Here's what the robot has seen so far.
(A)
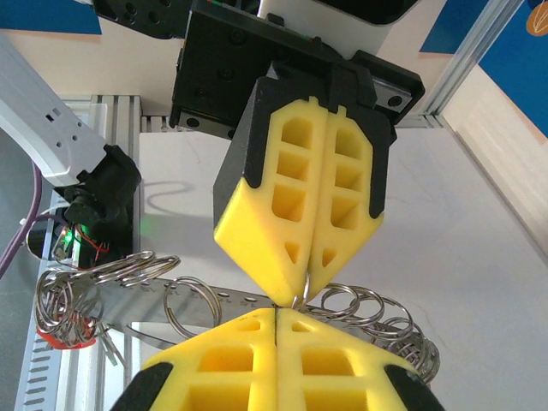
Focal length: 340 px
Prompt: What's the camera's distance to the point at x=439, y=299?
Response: approx. 53.5 cm

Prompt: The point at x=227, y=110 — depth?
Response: approx. 14.3 cm

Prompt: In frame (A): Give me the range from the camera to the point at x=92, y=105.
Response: approx. 64.6 cm

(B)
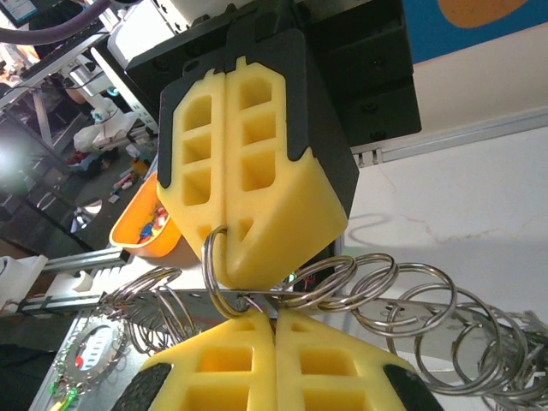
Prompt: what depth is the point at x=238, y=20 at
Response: approx. 10.5 cm

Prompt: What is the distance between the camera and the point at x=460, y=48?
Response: approx. 58.4 cm

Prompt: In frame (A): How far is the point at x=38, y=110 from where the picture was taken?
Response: approx. 32.6 cm

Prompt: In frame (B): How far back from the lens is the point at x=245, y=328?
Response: approx. 7.9 cm

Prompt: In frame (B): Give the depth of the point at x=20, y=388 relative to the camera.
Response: approx. 70.4 cm

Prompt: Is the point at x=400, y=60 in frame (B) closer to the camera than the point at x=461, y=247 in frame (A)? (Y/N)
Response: Y

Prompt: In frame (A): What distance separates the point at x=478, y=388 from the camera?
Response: approx. 46.2 cm

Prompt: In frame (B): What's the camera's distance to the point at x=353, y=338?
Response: approx. 7.4 cm

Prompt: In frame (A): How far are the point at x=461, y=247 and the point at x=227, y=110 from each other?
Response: approx. 60.2 cm

